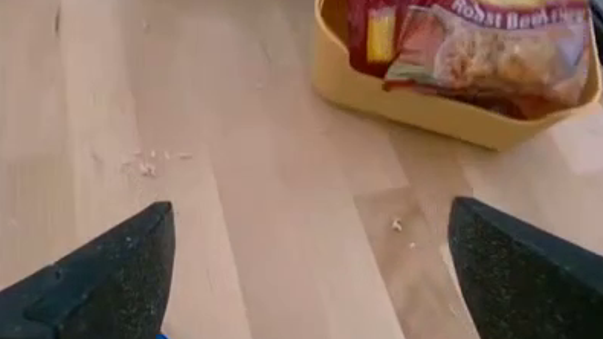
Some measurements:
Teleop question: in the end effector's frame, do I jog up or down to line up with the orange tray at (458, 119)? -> Down.
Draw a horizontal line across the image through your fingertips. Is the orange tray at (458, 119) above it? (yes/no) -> Yes.
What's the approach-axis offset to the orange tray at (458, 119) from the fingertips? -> 25.5 centimetres.
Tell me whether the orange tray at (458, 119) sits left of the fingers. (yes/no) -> No.
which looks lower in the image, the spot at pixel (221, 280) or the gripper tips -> The spot at pixel (221, 280).
